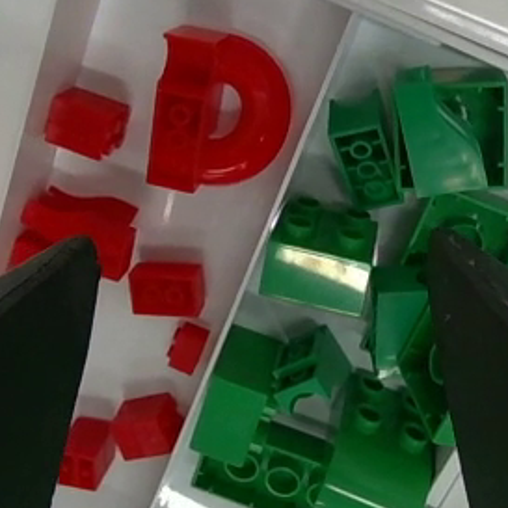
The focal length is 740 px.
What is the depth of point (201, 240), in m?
0.256
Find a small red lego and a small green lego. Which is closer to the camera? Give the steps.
Small red lego: pixel (147, 423), depth ~ 26.6 cm
Small green lego: pixel (317, 259), depth ~ 21.5 cm
Comparison: 21.5 < 26.6
Closer: small green lego
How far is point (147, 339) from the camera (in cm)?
27.2
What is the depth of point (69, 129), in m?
0.234
